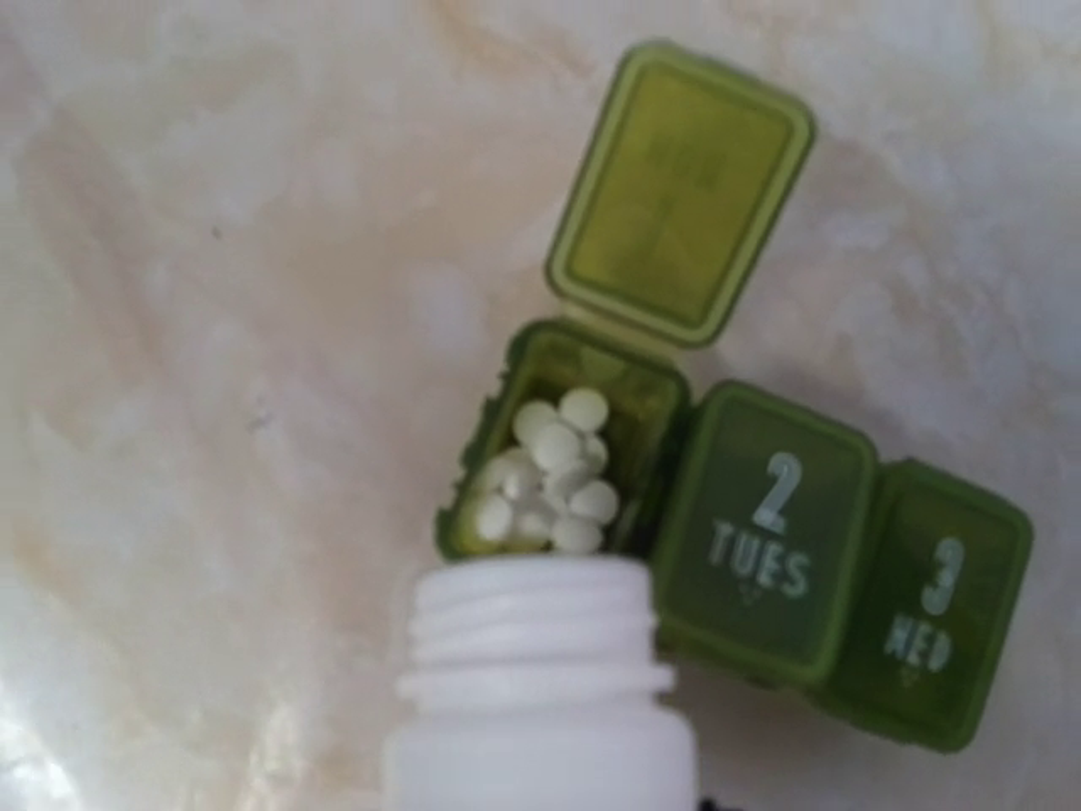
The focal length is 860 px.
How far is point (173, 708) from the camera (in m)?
0.134
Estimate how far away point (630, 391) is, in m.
0.127
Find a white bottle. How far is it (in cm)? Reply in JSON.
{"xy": [534, 685], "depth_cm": 7.8}
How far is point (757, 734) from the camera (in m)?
0.139
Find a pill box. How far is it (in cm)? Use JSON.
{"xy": [951, 544], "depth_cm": 12.2}
